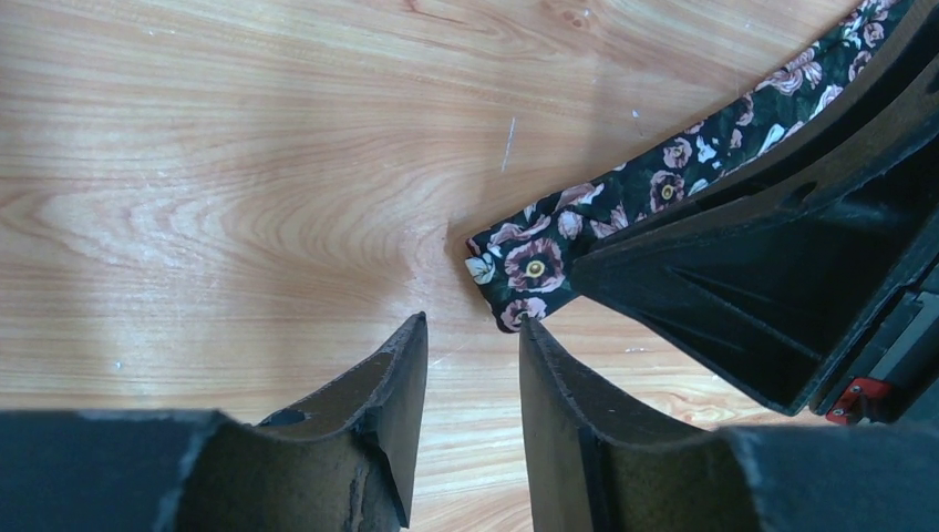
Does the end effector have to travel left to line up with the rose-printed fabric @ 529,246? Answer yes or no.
no
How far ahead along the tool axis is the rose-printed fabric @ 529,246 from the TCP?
5.3 cm
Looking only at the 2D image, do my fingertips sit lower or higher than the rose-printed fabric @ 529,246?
lower
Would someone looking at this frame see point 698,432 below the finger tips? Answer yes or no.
yes
